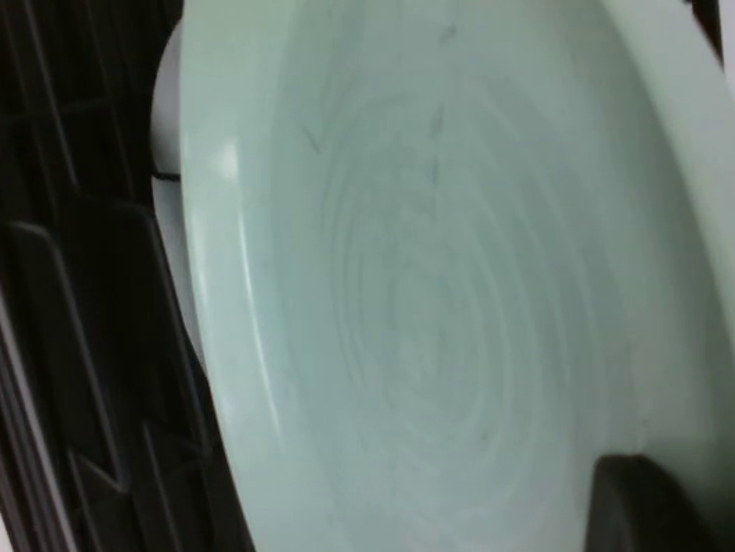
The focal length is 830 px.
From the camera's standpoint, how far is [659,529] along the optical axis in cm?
9.3

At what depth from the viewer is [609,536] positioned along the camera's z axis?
0.10 m

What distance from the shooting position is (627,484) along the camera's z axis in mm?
104

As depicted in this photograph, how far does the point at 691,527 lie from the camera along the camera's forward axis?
94mm
